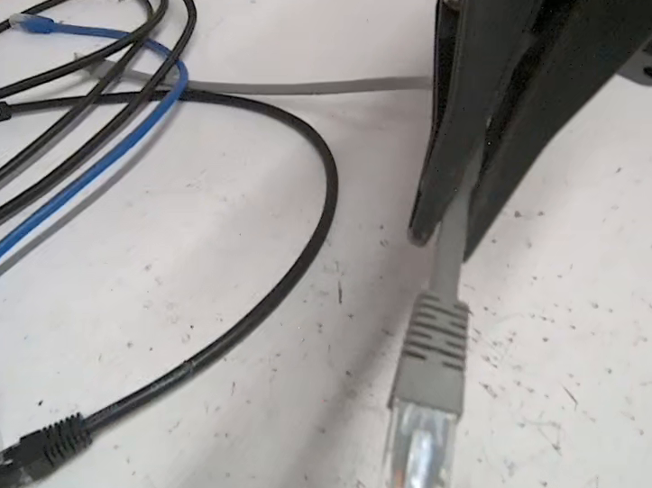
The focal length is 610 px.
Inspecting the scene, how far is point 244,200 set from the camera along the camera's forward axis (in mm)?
312

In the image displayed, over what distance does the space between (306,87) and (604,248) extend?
0.20 metres

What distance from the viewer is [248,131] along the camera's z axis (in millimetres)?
352

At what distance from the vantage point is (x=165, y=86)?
1.318 feet

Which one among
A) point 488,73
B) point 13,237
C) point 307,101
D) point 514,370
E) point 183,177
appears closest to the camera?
point 488,73

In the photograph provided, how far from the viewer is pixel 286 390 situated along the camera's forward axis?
0.23 metres

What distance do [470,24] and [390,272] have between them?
0.476 feet

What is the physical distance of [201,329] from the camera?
262 mm

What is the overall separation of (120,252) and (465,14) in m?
0.22

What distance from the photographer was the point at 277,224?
0.969 ft

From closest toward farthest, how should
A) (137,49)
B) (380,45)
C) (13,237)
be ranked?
1. (13,237)
2. (380,45)
3. (137,49)

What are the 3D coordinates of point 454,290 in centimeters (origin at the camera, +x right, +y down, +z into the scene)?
(2.7, 0.8, 13.0)

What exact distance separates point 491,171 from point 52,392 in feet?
0.66

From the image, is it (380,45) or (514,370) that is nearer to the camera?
(514,370)

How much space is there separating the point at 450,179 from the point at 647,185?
17.6 cm

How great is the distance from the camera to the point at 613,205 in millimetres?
269

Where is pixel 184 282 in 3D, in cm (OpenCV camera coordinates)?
(-6.5, 1.5, 28.0)

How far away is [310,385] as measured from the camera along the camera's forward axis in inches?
9.25

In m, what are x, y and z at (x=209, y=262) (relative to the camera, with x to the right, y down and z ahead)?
(-0.055, 0.007, 0.287)

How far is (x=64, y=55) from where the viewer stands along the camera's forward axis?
0.46 metres

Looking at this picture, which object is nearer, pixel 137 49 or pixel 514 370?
pixel 514 370

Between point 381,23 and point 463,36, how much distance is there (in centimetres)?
29.7

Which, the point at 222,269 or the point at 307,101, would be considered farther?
the point at 307,101
